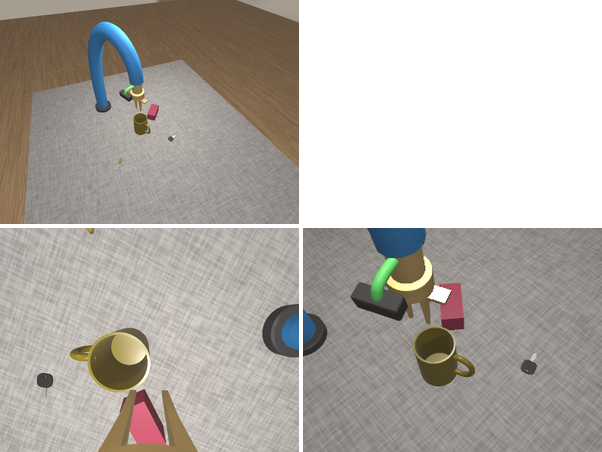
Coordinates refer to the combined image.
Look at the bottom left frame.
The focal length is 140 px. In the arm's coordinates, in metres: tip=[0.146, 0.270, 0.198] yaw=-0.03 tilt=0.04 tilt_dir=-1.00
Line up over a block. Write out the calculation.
Block: pixel (145, 421)
Where the gripper would land: (147, 359)
Gap right in the image ≈ -0.002 m
Gap up in the image ≈ -0.091 m
Image right, in the arm's axes = (cos(yaw), sin(yaw)) = (cos(-0.03), sin(-0.03)) = (1.000, -0.030)
Image up, in the arm's axes = (-sin(yaw), cos(yaw)) = (0.030, 1.000)
Move = gap right × image right + gap up × image up = -0.002 × (1.000, -0.030) + (-0.091) × (0.030, 1.000) = (-0.005, -0.091) m
New position = tip + move = (0.146, 0.270) + (-0.005, -0.091) = (0.141, 0.179) m
Distance to move = √((-0.005)² + (-0.091)²) = 0.091 m
Already lined up (within 0.02 m)? 0.091 ≥ 0.02, so no
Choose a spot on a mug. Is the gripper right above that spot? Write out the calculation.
Mug: pixel (117, 359)
Where the gripper would land: (147, 359)
Gap right in the image ≈ -0.053 m
Gap up in the image ≈ -0.001 m
Image right, in the arm's axes = (cos(yaw), sin(yaw)) = (cos(-0.03), sin(-0.03)) = (1.000, -0.030)
Image up, in the arm's axes = (-sin(yaw), cos(yaw)) = (0.030, 1.000)
Move = gap right × image right + gap up × image up = -0.053 × (1.000, -0.030) + (-0.001) × (0.030, 1.000) = (-0.053, 0.001) m
New position = tip + move = (0.146, 0.270) + (-0.053, 0.001) = (0.093, 0.271) m
Distance to move = √((-0.053)² + 0.001²) = 0.053 m
Lined up (within 0.02 m)? 0.053 ≥ 0.02, so no
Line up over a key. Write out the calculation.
Key: pixel (44, 382)
Where the gripper would land: (147, 359)
Gap right in the image ≈ -0.185 m
Gap up in the image ≈ -0.044 m
Image right, in the arm's axes = (cos(yaw), sin(yaw)) = (cos(-0.03), sin(-0.03)) = (1.000, -0.030)
Image up, in the arm's axes = (-sin(yaw), cos(yaw)) = (0.030, 1.000)
Move = gap right × image right + gap up × image up = -0.185 × (1.000, -0.030) + (-0.044) × (0.030, 1.000) = (-0.186, -0.038) m
New position = tip + move = (0.146, 0.270) + (-0.186, -0.038) = (-0.040, 0.232) m
Distance to move = √((-0.186)² + (-0.038)²) = 0.190 m
Already lined up (within 0.02 m)? 0.190 ≥ 0.02, so no
